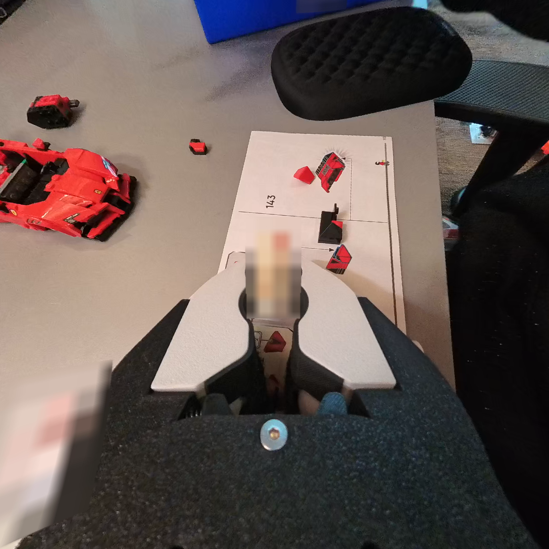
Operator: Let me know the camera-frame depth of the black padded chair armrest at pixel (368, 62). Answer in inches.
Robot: Looking through the camera, the black padded chair armrest at pixel (368, 62) is about 8.3in away.
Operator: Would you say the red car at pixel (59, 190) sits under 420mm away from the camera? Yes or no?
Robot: Yes
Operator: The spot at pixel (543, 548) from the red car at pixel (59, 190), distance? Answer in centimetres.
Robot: The red car at pixel (59, 190) lies at a distance from the spot at pixel (543, 548) of about 40.3cm.
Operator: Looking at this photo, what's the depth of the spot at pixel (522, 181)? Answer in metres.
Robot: The depth of the spot at pixel (522, 181) is 0.224m.
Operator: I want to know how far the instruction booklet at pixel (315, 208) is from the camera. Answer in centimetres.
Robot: The camera is separated from the instruction booklet at pixel (315, 208) by 18.2cm.
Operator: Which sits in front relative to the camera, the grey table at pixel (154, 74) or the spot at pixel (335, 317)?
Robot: Of the spot at pixel (335, 317) and the grey table at pixel (154, 74), the one nearer the lens is the spot at pixel (335, 317).
